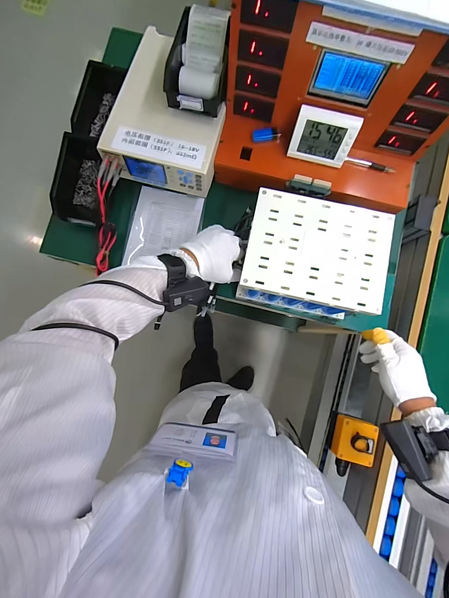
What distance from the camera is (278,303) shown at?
0.597m

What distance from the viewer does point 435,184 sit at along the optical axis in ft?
2.125

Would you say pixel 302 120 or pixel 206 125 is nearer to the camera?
pixel 302 120

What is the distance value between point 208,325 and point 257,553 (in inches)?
44.46

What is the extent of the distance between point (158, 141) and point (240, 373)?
1051 mm

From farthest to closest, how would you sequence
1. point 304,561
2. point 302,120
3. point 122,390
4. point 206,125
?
1. point 122,390
2. point 206,125
3. point 302,120
4. point 304,561

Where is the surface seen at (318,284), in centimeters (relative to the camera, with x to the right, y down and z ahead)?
(15.5, -2.4, 45.5)

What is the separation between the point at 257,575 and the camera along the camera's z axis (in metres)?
0.175

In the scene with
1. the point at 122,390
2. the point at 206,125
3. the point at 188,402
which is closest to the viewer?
the point at 206,125

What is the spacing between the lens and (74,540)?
137 mm

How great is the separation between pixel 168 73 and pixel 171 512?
64.3cm

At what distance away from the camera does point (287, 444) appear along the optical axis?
0.369 m

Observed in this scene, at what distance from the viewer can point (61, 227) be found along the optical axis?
62.2 centimetres

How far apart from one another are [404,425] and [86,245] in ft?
2.317

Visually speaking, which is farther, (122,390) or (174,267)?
(122,390)

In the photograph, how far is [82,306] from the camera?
0.308m

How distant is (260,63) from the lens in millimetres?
465

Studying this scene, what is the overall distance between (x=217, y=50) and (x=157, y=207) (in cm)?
32.0

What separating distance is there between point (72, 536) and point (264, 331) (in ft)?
4.181

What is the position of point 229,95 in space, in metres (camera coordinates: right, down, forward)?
(0.010, -0.390, 0.528)

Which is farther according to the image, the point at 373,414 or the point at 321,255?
the point at 373,414

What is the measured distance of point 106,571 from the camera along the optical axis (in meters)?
0.149

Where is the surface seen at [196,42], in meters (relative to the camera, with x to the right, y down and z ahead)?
(-0.052, -0.480, 0.515)
